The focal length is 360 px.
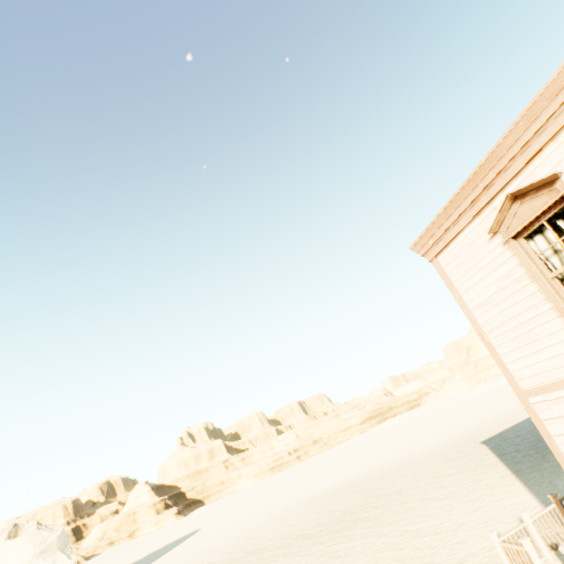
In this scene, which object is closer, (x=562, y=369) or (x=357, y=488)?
(x=562, y=369)

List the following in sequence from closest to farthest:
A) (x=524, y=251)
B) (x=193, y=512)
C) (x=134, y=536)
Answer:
(x=524, y=251) < (x=134, y=536) < (x=193, y=512)

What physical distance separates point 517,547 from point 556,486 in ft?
20.6

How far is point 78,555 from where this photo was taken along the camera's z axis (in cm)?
5578

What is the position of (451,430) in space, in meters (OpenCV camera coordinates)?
(16.58, 14.54, 34.70)

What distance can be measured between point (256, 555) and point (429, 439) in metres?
22.4

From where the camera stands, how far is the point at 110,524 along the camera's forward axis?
67.1 metres

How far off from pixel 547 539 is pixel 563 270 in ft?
23.3

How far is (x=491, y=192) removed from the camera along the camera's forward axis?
5840mm

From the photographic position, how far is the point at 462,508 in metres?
13.4

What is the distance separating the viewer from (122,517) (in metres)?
68.0

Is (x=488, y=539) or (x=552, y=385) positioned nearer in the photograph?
(x=552, y=385)

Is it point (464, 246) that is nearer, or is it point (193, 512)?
point (464, 246)

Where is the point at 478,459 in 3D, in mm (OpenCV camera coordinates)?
(10839, 9807, 19567)

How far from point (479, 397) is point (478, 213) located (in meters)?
63.6

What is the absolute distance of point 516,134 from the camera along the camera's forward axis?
16.9 feet

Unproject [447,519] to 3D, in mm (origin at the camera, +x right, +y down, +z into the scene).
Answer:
(6057, 8726, 12989)

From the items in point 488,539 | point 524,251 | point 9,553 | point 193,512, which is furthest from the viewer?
point 193,512

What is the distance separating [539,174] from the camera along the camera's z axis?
5.14 m

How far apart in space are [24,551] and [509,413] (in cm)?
3907

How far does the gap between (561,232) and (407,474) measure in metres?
21.1

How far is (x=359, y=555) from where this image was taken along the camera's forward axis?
13.2 m

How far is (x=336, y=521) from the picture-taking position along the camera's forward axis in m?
19.4
